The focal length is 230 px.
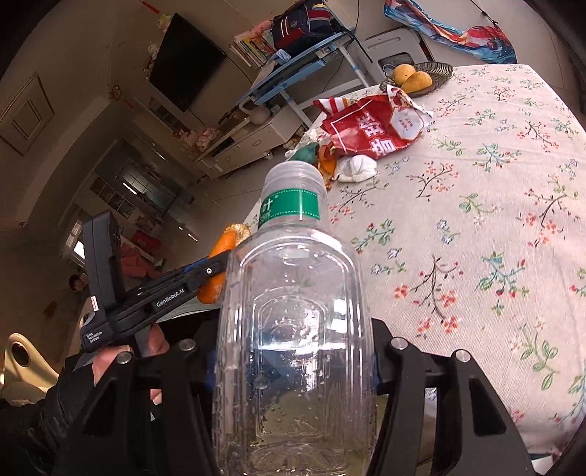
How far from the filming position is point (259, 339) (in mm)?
71

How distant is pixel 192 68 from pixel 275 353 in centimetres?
247.8

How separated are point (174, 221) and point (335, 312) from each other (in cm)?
400.8

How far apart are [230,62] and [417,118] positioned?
2000 millimetres

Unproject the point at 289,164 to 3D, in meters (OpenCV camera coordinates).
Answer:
(-0.002, -0.047, 0.126)

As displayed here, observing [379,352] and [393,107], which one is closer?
[379,352]

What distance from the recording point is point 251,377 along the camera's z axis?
2.49 inches

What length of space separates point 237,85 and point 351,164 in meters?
2.050

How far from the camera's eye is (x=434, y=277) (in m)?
0.130

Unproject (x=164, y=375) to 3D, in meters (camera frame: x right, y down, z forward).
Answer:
(-0.042, 0.042, 0.056)

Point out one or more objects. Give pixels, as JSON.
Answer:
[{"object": "clear plastic bottle", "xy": [293, 329]}]

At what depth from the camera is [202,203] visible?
105.86 inches

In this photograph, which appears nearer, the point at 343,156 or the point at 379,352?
the point at 379,352

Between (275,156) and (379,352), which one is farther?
(275,156)

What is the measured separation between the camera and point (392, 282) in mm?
150

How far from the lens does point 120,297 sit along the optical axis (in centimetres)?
14.0

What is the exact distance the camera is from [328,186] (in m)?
0.267

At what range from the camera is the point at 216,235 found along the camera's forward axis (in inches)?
69.30
